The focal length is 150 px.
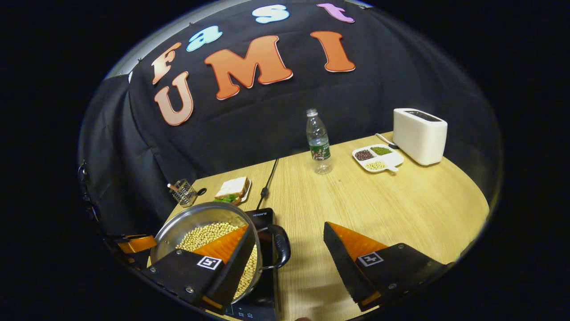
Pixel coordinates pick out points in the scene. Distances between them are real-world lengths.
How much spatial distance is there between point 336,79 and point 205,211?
77.8 cm

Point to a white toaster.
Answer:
[419,136]

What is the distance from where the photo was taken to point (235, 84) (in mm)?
546

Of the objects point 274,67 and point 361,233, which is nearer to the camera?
point 361,233

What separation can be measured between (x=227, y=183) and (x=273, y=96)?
1.560 feet

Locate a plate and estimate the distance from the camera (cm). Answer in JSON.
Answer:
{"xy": [246, 193], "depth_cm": 44.8}

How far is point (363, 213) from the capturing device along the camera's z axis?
0.907ft

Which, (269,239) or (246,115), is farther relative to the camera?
(246,115)

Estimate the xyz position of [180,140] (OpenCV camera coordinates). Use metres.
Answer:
(-0.656, -0.162, 0.696)

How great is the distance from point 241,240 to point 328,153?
388 millimetres

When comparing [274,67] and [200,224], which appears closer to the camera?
[200,224]

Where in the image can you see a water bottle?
[318,141]

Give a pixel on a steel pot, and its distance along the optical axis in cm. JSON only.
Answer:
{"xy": [192, 218], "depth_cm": 25.7}

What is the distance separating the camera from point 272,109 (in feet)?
2.08

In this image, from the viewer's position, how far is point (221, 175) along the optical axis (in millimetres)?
663

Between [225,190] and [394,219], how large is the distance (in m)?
0.48

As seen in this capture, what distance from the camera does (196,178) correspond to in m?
0.86

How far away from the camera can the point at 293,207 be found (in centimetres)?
37.0

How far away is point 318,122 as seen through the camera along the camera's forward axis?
1.288 ft

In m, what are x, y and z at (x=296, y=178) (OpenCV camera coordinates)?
(0.037, 0.057, 0.497)

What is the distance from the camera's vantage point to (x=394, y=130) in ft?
1.43

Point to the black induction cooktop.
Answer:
(262, 303)
